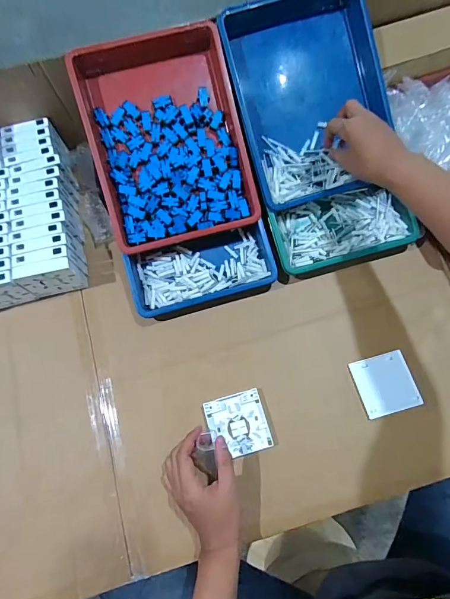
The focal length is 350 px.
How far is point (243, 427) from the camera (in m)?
0.528
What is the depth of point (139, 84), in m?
0.536
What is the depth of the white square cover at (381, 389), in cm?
54.3
